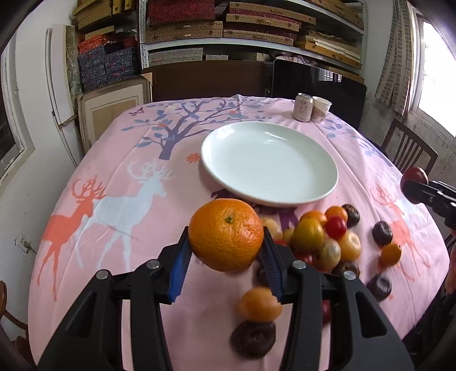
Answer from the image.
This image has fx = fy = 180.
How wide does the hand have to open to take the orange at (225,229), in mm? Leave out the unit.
45
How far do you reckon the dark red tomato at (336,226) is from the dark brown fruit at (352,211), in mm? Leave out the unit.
77
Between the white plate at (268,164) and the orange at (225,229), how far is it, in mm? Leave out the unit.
255
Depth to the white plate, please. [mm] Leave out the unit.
326
